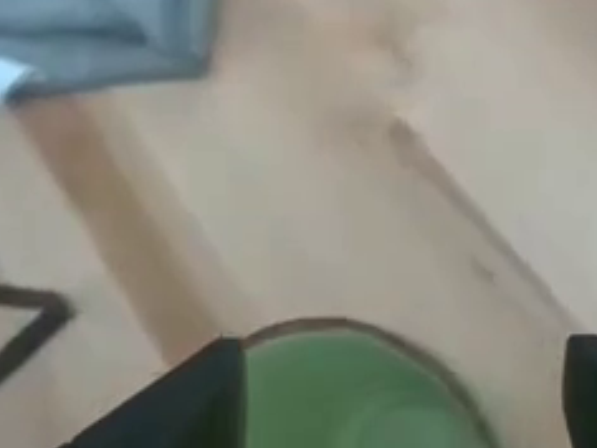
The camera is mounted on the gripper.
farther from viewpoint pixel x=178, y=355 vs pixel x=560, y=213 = Pixel x=178, y=355
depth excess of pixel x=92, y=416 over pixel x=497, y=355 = 55 millimetres
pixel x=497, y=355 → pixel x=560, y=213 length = 54 millimetres
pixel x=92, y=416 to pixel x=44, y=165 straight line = 113 millimetres
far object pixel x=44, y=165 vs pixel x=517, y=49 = Pixel x=44, y=165
